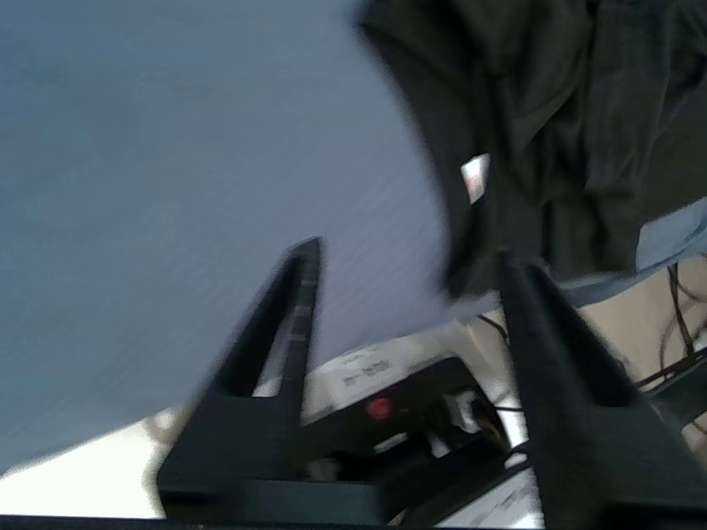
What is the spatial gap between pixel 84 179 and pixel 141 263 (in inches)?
1.81

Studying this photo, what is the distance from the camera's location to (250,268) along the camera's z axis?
258 mm

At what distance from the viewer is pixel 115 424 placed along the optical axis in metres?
0.264

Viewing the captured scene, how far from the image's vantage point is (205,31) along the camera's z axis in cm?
25.3

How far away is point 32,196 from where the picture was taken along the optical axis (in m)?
0.224

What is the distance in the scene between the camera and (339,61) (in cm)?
27.0

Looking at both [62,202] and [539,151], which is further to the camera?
[539,151]

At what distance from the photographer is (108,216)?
23.3 centimetres

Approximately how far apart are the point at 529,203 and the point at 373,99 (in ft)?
0.413

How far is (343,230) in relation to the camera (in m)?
0.274

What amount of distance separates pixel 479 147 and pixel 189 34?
0.175 m

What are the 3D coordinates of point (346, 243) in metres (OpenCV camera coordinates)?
(-0.004, -0.012, 0.276)

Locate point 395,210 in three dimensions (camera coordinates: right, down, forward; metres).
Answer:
(0.025, -0.032, 0.283)

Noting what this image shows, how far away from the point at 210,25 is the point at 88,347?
0.576 feet

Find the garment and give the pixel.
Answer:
(599, 110)

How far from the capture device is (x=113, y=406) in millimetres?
257
